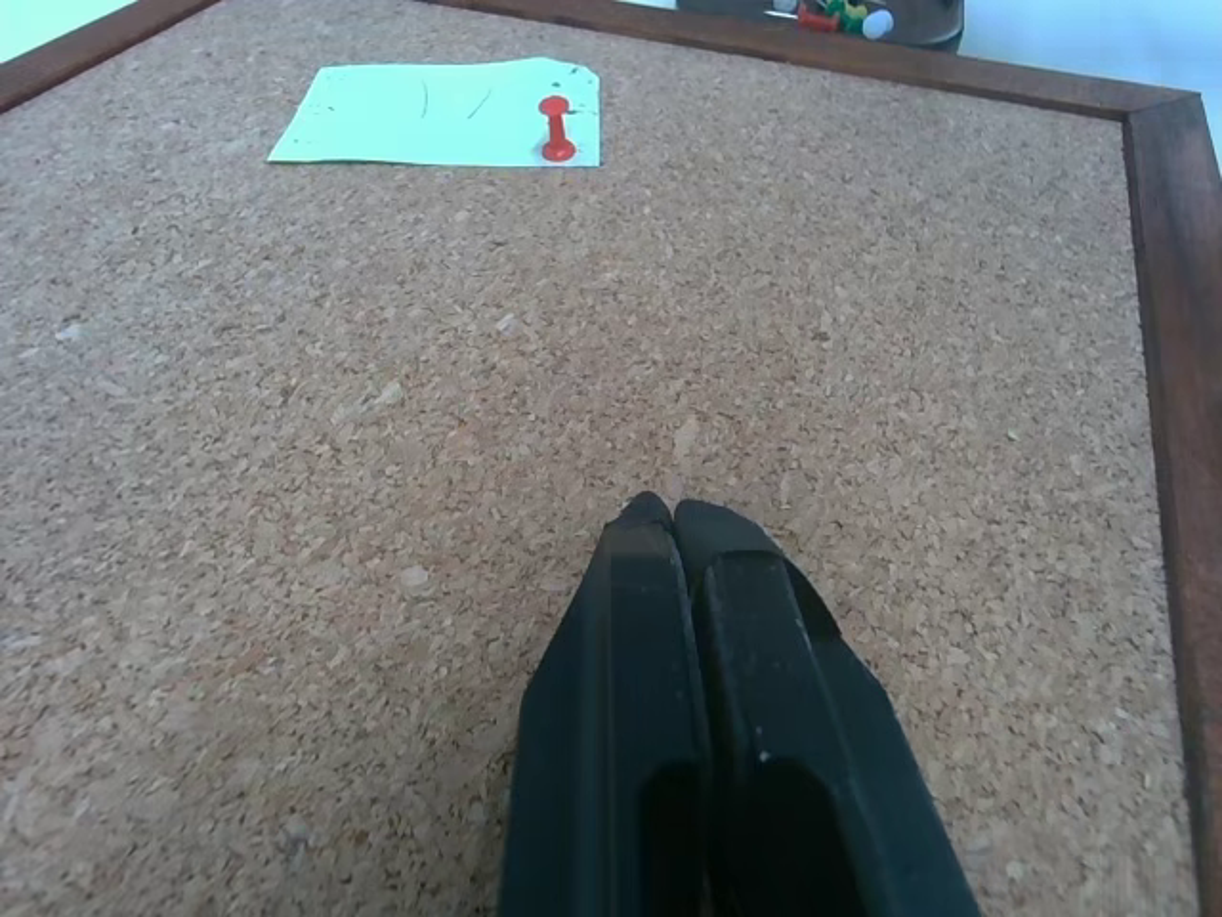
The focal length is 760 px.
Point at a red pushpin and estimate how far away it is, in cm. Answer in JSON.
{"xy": [556, 136], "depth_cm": 17.3}
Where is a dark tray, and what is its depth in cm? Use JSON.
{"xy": [915, 29], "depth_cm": 21.8}
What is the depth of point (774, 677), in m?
0.065
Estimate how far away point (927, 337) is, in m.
0.135
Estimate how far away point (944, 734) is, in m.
0.091
